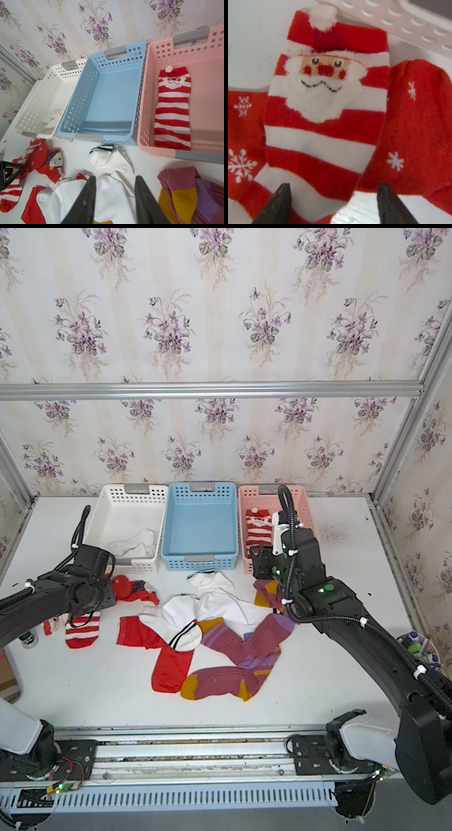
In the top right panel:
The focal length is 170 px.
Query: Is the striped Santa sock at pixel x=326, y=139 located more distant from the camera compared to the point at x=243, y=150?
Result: nope
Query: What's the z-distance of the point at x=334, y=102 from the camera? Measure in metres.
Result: ~0.101 m
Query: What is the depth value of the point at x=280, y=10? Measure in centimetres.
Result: ~13.1 cm
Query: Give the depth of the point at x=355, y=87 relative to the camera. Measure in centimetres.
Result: ~10.0 cm
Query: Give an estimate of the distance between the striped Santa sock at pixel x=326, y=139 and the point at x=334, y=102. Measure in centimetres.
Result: ~2.0 cm
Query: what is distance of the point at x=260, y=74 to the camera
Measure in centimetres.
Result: ~13.4 cm
